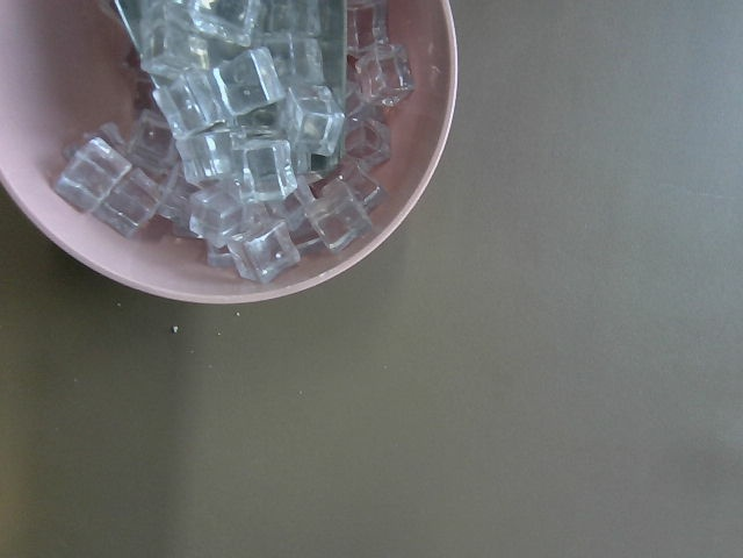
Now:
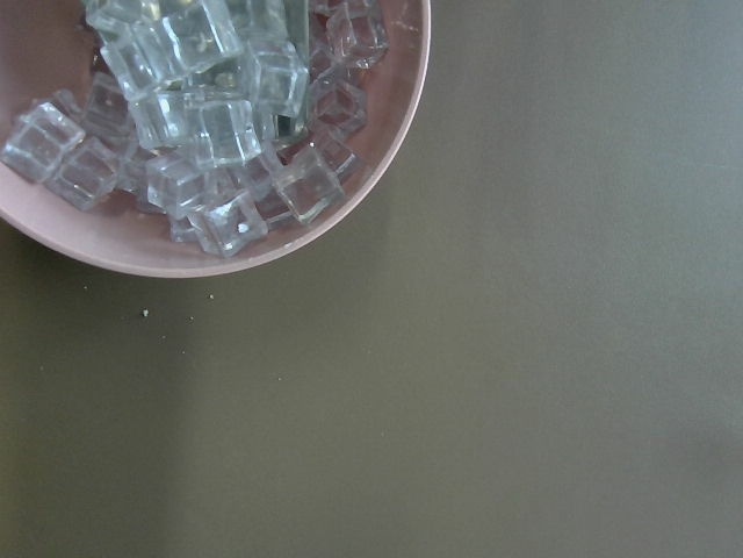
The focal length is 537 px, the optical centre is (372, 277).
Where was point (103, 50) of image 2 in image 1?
[155, 93]
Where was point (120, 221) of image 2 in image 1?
[160, 246]
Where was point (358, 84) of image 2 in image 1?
[382, 120]
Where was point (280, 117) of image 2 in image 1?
[314, 155]
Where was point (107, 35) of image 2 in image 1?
[158, 79]
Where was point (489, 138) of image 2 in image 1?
[501, 168]
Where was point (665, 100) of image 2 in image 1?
[667, 133]
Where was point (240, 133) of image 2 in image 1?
[281, 171]
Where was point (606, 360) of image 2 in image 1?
[608, 377]
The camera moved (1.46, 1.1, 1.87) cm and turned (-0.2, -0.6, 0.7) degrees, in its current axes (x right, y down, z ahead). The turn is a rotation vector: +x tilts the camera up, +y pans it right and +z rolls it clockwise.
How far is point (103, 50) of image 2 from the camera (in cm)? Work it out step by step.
Same point in image 1: (155, 93)
Lens distortion: small
Without the rotation = (155, 93) rotated by (0.2, 0.6, -0.7) degrees = (159, 94)
Parallax in x = 159 - 103 = 56 px
Pixels from centre = 159 - 372 = -213 px
Depth = (focal length · move right - pixels from centre · move ahead) / parallax = (537 · 1.46 - (-213) · 1.87) / 56 = (784.02 - (-398.31)) / 56 = 1182.33 / 56 = 21.1 cm
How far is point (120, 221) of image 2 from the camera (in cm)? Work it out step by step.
Same point in image 1: (160, 246)
Lens distortion: small
Without the rotation = (160, 246) rotated by (0.2, 0.6, -0.7) degrees = (166, 247)
Parallax in x = 166 - 120 = 46 px
Pixels from centre = 166 - 372 = -206 px
Depth = (focal length · move right - pixels from centre · move ahead) / parallax = (537 · 1.46 - (-206) · 1.87) / 46 = (784.02 - (-385.22)) / 46 = 1169.24 / 46 = 25.4 cm
